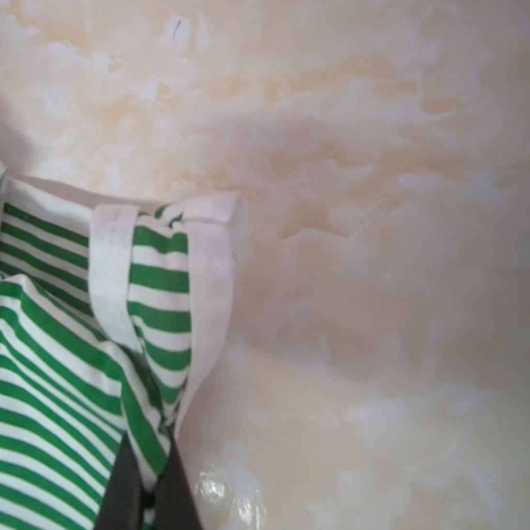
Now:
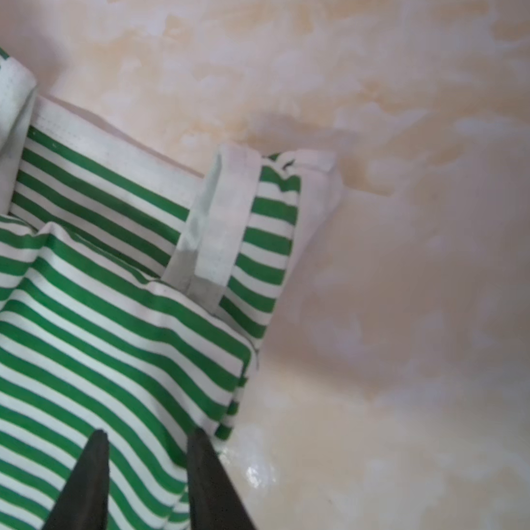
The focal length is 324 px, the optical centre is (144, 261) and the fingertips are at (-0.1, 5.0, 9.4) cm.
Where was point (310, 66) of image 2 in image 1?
[278, 129]
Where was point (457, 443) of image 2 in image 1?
[419, 453]
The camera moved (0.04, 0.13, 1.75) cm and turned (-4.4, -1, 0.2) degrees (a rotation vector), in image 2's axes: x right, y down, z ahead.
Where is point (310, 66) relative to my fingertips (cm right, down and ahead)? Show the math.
Same point in image 1: (278, 129)
Lens distortion: small
Corrected for the turn = (278, 129) rotated by (4.4, 1, -0.2) degrees = (289, 97)
Disparity in y = 97 - 66 = 31 px
Pixels from centre = 97 - 261 = -164 px
Depth = (focal length × move down - pixels from centre × move ahead) / disparity = (324 × 0.13 - (-164) × 1.75) / 31 = (42.12 - (-287)) / 31 = 329.12 / 31 = 10.6 cm
Right of the camera ≈ 5.4 cm
Down from the camera ≈ -6.0 cm
From the fingertips = (right, down, depth) - fingertips = (5.4, -6.0, 10.6) - (-0.1, 5.0, 9.4) = (5.5, -11.0, 1.2) cm
Is that point where the fingertips would close? no
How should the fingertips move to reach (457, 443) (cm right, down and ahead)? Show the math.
Same point in image 1: (419, 453)
Lens distortion: small
Corrected for the turn = (419, 453) rotated by (4.4, 1, -0.2) degrees = (418, 422)
Disparity in x = 418 - 457 = -39 px
Pixels from centre = 418 - 144 = 274 px
Depth = (focal length × move right - pixels from centre × move ahead) / disparity = (324 × 0.04 - 274 × 1.75) / (-39) = (12.96 - 479.5) / (-39) = -466.54 / (-39) = 12.0 cm
Right of the camera ≈ 11.6 cm
Down from the camera ≈ 6.3 cm
From the fingertips = (right, down, depth) - fingertips = (11.6, 6.3, 12.0) - (-0.1, 5.0, 9.4) = (11.7, 1.3, 2.6) cm
Is that point where the fingertips would close? no
